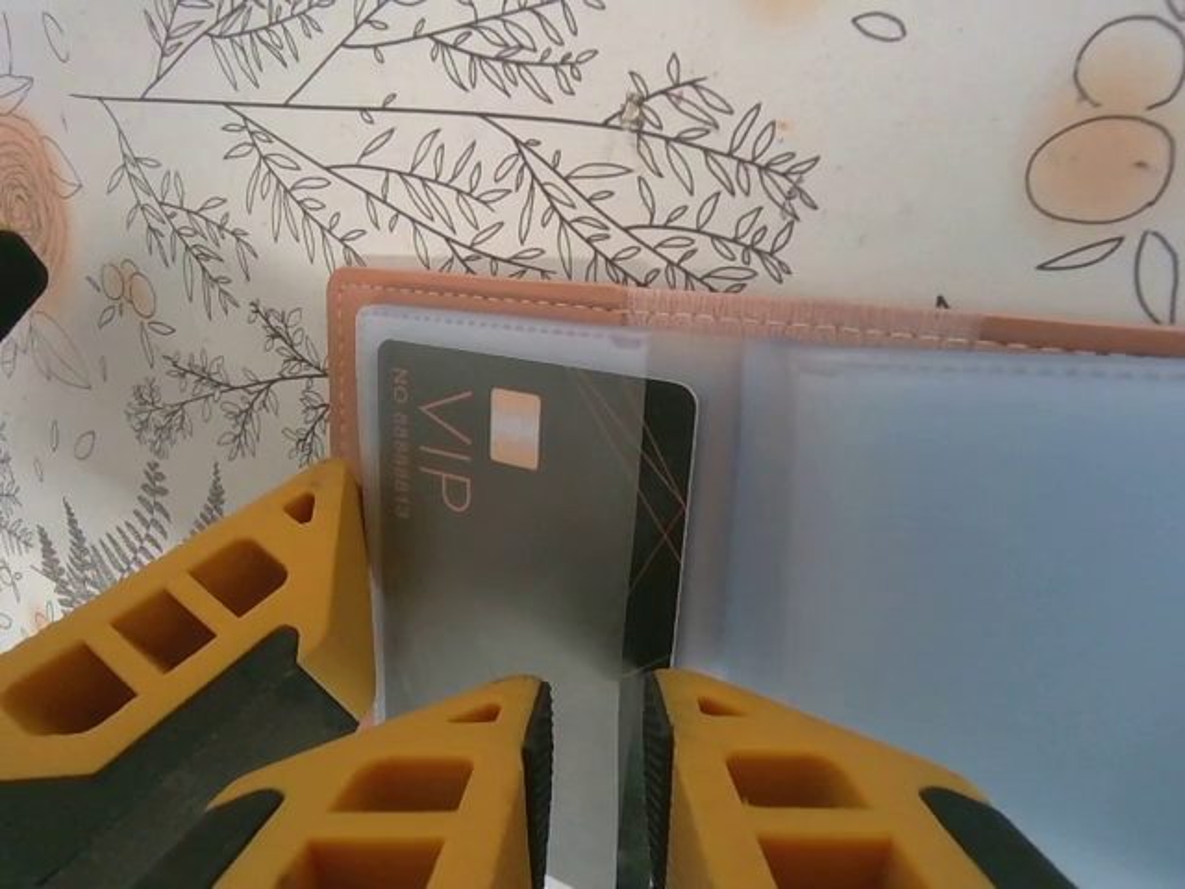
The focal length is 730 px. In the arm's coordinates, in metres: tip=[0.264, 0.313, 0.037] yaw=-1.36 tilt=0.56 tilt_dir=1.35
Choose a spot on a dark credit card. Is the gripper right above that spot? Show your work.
Dark credit card: at (500, 538)
Where the gripper would land: (653, 652)
Gap right in the image ≈ -0.027 m
Gap up in the image ≈ 0.014 m
Image right, in the arm's axes = (cos(yaw), sin(yaw)) = (cos(-1.36), sin(-1.36)) = (0.209, -0.978)
Image up, in the arm's axes = (-sin(yaw), cos(yaw)) = (0.978, 0.209)
Move = gap right * image right + gap up * image up = -0.027 * (0.209, -0.978) + 0.014 * (0.978, 0.209) = (0.008, 0.029) m
Target = tip + move = (0.264, 0.313) + (0.008, 0.029) = (0.272, 0.342) m
Distance to move = sqrt(0.008^2 + 0.029^2) = 0.030 m
Lined up (within 0.02 m)? 0.030 >= 0.02, so no
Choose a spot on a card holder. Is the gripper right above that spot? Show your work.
Card holder: at (963, 556)
Where the gripper would land: (653, 652)
Gap right in the image ≈ 0.038 m
Gap up in the image ≈ 0.021 m
Image right, in the arm's axes = (cos(yaw), sin(yaw)) = (cos(-1.36), sin(-1.36)) = (0.209, -0.978)
Image up, in the arm's axes = (-sin(yaw), cos(yaw)) = (0.978, 0.209)
Move = gap right * image right + gap up * image up = 0.038 * (0.209, -0.978) + 0.021 * (0.978, 0.209) = (0.028, -0.033) m
Target = tip + move = (0.264, 0.313) + (0.028, -0.033) = (0.292, 0.280) m
Distance to move = sqrt(0.028^2 + (-0.033)^2) = 0.043 m
Lined up (within 0.02 m)? 0.043 >= 0.02, so no
